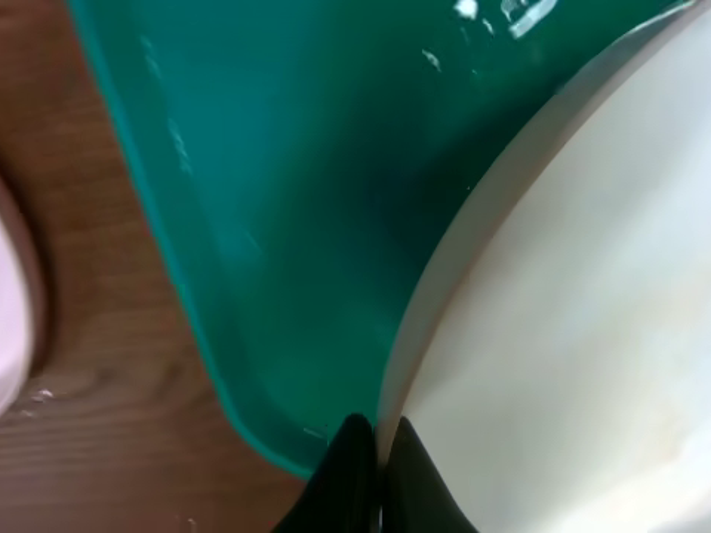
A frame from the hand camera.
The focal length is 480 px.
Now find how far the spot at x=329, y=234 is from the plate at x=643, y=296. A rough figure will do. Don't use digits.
eleven centimetres
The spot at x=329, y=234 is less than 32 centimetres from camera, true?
yep
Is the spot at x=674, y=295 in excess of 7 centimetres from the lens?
yep
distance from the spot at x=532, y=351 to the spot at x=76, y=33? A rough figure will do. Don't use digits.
eighteen centimetres
